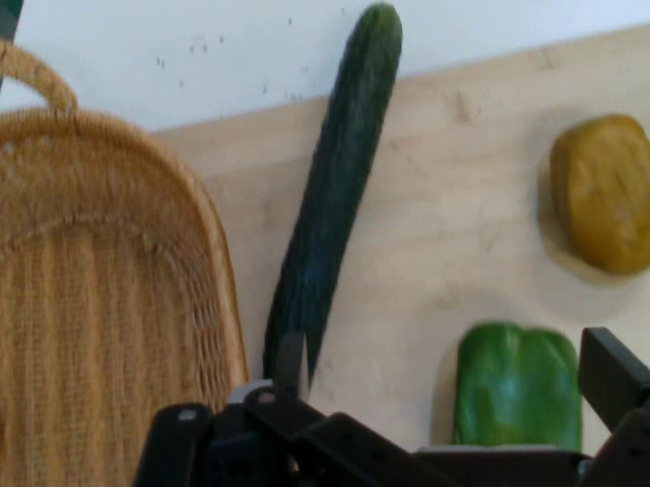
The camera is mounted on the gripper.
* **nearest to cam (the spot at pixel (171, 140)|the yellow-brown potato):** The yellow-brown potato
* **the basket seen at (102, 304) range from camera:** 422 millimeters
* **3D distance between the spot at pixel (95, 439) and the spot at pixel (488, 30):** 397 millimeters
